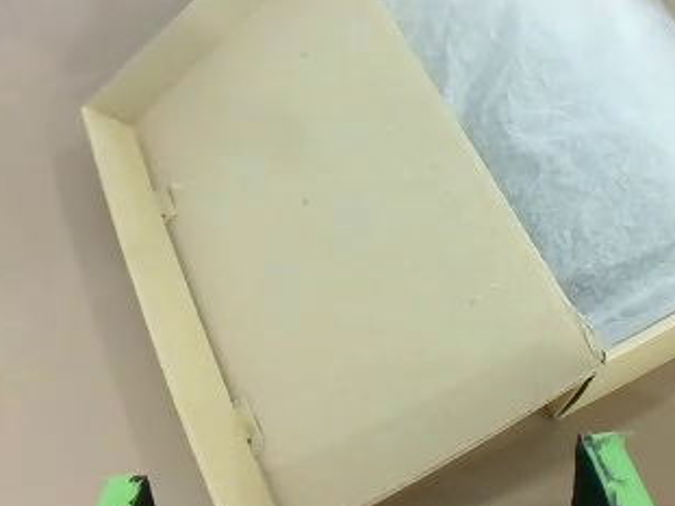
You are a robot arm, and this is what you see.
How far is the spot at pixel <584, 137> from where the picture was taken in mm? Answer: 407 millimetres
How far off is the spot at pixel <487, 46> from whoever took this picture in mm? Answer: 442 millimetres
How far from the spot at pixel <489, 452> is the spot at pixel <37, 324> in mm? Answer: 315 millimetres
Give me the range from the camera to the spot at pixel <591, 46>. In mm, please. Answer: 435 millimetres
